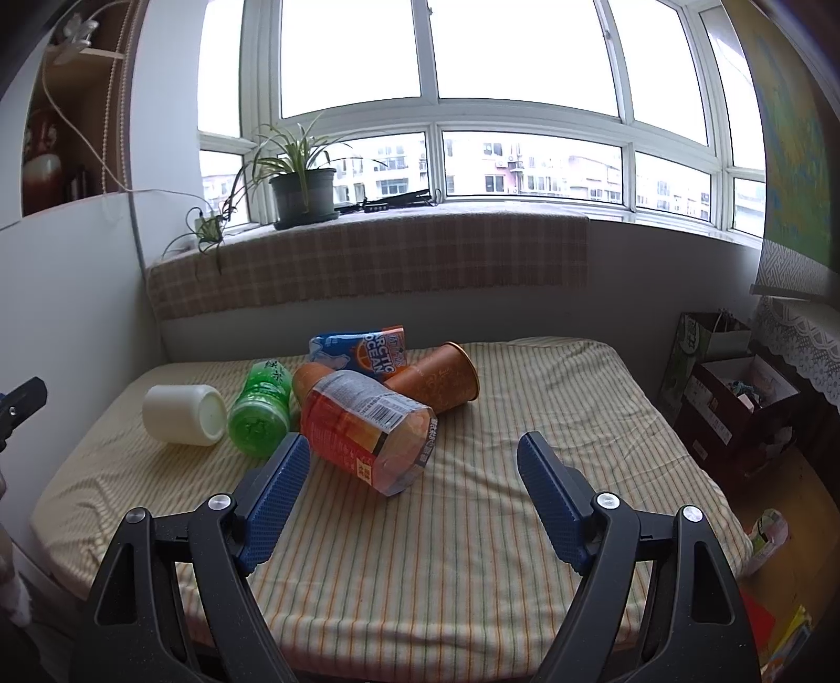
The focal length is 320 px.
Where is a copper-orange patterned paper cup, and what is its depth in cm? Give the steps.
Location: (441, 380)
Edge pixels: (420, 360), (450, 409)
Apparent size = sqrt((450 - 420)**2 + (409 - 360)**2) = 57 px
Real size ~ 5.9 cm
Distance = focal length * real size / apparent size = 320 * 5.9 / 57 = 33.1 cm
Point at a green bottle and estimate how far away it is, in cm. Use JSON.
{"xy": [258, 423], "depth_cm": 28.4}
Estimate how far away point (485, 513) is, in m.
0.23
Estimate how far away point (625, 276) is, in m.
0.53
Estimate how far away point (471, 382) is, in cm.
32.7
